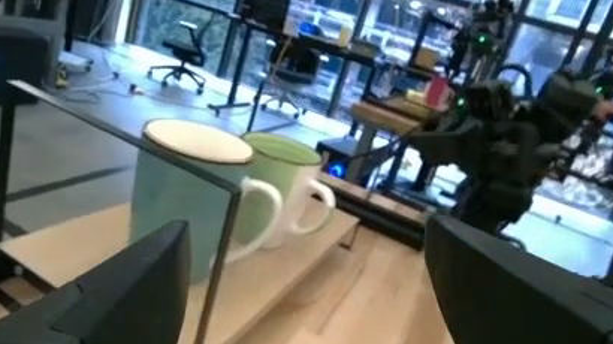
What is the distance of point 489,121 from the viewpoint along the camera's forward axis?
0.62m

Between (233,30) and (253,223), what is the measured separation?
4.46 m

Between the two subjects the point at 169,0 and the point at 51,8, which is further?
the point at 169,0

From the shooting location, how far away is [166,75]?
181.31 inches

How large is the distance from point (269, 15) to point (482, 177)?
3.65 metres

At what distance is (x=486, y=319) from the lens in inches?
3.40

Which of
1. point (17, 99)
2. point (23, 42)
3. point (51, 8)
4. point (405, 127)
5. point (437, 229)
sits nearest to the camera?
point (437, 229)

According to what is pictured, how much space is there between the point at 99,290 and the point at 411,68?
362.6 centimetres

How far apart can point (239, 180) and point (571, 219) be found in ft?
13.58

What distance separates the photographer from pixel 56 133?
2816 millimetres

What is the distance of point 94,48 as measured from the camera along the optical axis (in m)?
4.64

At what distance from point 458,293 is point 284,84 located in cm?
430.4

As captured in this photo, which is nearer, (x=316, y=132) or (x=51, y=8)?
(x=51, y=8)

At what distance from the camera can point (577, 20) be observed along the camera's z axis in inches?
150.30

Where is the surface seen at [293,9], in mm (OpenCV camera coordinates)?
(-120, -1422, 4199)

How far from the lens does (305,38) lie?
155.39 inches

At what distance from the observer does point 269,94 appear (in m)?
4.42

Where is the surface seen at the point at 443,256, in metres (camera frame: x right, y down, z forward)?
(0.027, 0.017, 0.102)

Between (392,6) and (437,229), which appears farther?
(392,6)

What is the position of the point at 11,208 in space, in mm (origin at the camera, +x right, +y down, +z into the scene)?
(-1235, 154, 1915)

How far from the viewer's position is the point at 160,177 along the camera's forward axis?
0.37 m

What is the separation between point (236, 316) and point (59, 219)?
6.155ft

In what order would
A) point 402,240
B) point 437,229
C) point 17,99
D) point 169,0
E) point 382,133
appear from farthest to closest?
point 169,0
point 382,133
point 402,240
point 17,99
point 437,229
